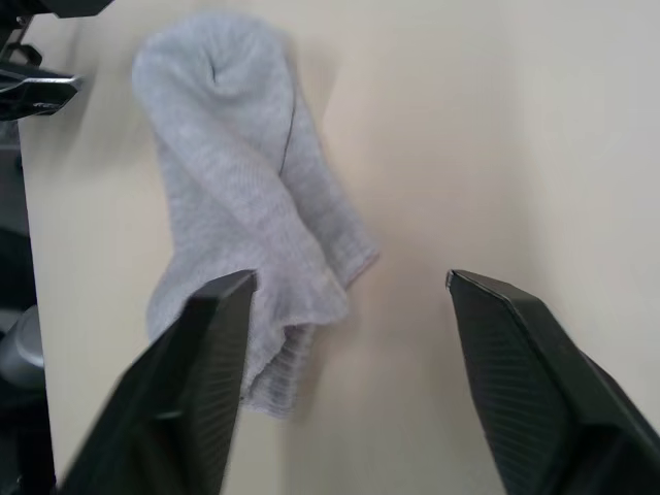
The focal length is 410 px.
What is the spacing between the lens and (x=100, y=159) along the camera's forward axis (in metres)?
0.238

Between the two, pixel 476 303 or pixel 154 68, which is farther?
pixel 154 68

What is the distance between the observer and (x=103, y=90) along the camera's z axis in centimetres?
25.4

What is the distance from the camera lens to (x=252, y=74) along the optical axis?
0.171 m

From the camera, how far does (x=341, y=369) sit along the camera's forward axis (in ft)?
0.430

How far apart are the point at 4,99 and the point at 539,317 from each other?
0.749 ft

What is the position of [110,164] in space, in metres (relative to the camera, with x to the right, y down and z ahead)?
(-0.127, -0.046, 0.231)

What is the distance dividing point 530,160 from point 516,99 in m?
0.023

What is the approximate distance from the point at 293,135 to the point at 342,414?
4.13 inches

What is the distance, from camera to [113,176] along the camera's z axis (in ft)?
0.741

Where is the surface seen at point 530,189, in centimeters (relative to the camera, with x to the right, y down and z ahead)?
(6.1, -1.7, 12.3)

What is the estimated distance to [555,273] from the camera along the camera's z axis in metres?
0.112

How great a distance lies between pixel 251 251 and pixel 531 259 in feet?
0.290

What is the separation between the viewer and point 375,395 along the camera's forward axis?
123 millimetres

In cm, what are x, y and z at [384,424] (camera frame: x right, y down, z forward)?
(1.6, 5.3, 11.8)

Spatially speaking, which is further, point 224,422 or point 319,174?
point 319,174

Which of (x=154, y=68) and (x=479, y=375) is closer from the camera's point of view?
(x=479, y=375)

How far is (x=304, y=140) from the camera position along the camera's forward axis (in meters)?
0.158

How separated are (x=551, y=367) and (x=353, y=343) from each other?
0.250ft

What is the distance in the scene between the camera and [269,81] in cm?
16.8

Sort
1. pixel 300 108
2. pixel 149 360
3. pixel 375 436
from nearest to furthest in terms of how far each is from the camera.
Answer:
pixel 149 360 → pixel 375 436 → pixel 300 108

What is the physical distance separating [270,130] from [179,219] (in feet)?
0.175

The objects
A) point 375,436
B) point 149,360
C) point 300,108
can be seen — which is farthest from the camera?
point 300,108
